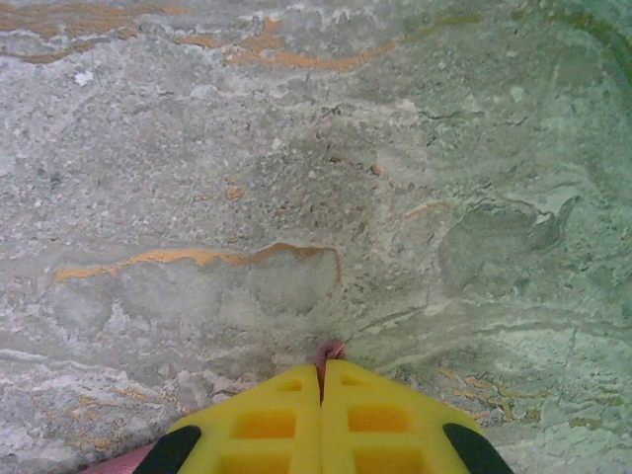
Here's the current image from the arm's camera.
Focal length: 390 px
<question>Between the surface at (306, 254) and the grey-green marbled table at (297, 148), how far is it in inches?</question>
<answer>Approximately 1.0 in</answer>
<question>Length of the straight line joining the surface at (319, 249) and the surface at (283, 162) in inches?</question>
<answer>Approximately 0.9 in</answer>
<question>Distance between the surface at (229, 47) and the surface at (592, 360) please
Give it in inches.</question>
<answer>Approximately 4.6 in</answer>
